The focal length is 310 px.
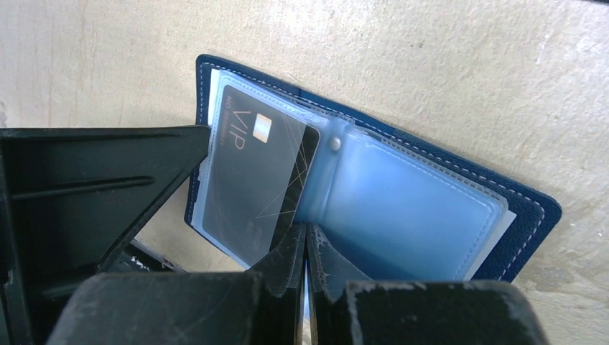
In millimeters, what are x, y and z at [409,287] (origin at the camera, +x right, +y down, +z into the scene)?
(11, 12, 33)

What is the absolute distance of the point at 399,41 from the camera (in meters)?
0.11

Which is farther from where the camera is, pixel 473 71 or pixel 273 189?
pixel 273 189

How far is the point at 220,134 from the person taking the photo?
154mm

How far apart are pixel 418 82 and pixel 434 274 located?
0.08 metres

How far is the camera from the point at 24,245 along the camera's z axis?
0.11 metres

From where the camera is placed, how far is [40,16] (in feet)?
0.69

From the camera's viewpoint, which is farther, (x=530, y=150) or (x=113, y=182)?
(x=113, y=182)

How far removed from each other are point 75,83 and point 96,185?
0.440ft

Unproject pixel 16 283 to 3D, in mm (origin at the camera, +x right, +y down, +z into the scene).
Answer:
(-104, 38, 109)

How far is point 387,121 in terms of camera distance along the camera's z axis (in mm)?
123

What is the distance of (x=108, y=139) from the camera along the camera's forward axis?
13.1 cm

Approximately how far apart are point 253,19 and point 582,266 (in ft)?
0.52

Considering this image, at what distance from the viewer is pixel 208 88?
0.515 feet

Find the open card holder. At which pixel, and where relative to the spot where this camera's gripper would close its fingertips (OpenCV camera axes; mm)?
[409,208], offset (41, -14, -26)

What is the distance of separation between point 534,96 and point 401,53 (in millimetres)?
46

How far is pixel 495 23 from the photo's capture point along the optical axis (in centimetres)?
9.8

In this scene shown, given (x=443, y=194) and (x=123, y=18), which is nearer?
(x=443, y=194)
